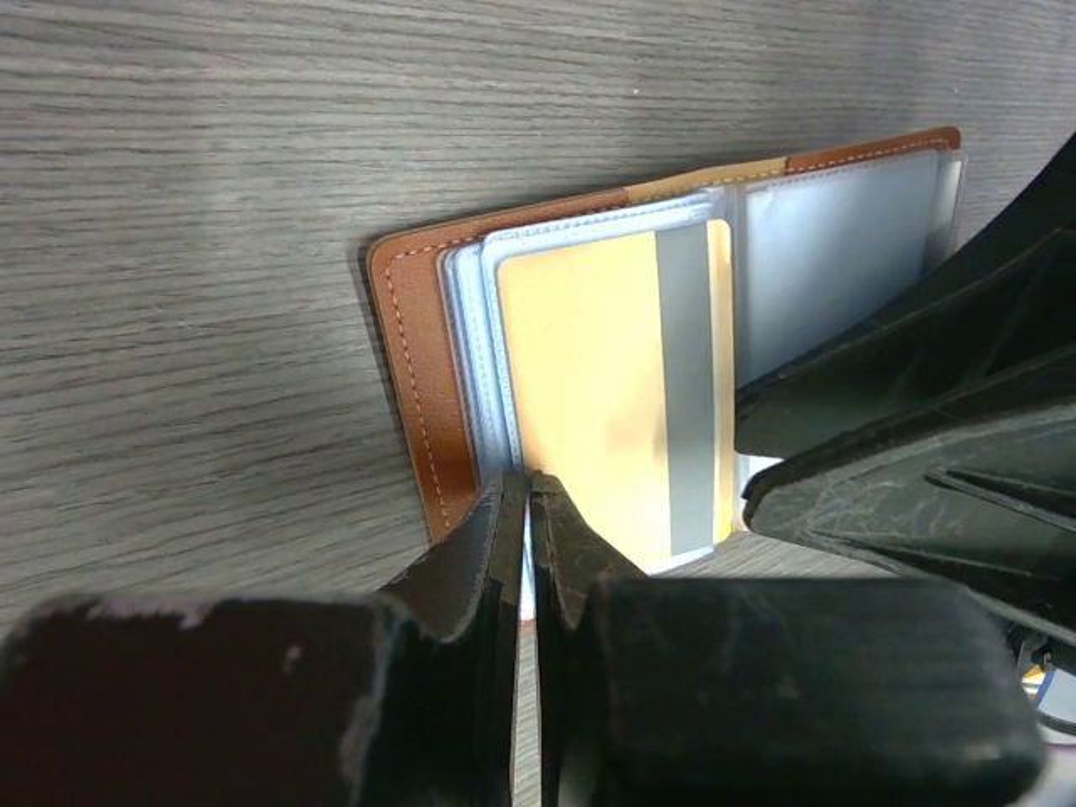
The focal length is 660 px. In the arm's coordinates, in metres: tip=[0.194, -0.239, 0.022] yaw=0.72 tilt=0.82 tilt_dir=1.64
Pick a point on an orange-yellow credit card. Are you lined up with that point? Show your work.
Orange-yellow credit card: pixel (589, 387)
Going straight down, the gripper lands at: (502, 475)
Gap right in the image ~ 0.013 m
Gap up in the image ~ 0.024 m
Image right, in the arm's axes = (cos(yaw), sin(yaw)) = (cos(0.72), sin(0.72)) = (0.752, 0.659)
Image up, in the arm's axes = (-sin(yaw), cos(yaw)) = (-0.659, 0.752)
Move = gap right * image right + gap up * image up = 0.013 * (0.752, 0.659) + 0.024 * (-0.659, 0.752) = (-0.006, 0.027) m
New position = tip + move = (0.194, -0.239) + (-0.006, 0.027) = (0.188, -0.212) m
Length of the move = sqrt((-0.006)**2 + 0.027**2) = 0.028 m
Lined up (within 0.02 m)? 0.028 >= 0.02, so no
